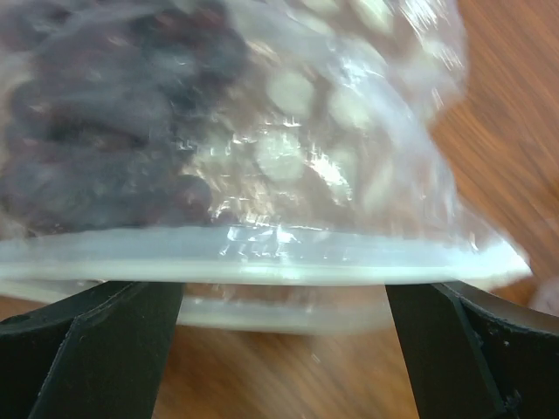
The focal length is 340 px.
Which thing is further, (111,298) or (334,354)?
(334,354)

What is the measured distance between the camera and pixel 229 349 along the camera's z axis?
0.172 m

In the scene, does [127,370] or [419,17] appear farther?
[419,17]

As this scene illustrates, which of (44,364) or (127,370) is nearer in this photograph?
(44,364)

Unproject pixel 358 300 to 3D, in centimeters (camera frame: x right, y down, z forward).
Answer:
(4.1, 4.9, 19.6)

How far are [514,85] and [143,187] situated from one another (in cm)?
27.8

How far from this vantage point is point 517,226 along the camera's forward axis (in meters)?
0.239

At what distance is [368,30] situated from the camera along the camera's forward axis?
9.48 inches

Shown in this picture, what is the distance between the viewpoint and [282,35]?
0.217 m

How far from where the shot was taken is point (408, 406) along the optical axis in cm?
19.3

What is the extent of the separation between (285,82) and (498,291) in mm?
193

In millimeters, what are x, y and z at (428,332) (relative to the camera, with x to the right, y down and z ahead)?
(43, 35, 103)

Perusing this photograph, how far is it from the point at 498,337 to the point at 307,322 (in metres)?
0.125

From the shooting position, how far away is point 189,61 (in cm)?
18.7

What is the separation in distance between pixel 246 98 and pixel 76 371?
0.162m

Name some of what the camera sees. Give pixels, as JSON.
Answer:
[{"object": "white zip strip", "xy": [263, 263]}]

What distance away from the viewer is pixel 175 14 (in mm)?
189

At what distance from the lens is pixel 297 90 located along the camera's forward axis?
0.211 metres
